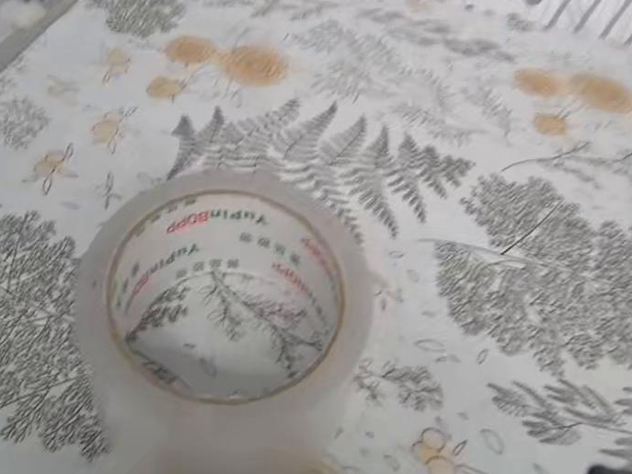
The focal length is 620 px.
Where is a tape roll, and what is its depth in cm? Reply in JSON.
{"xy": [224, 299], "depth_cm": 25.4}
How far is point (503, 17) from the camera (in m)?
0.46
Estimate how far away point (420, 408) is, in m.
0.23
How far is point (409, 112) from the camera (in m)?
0.36
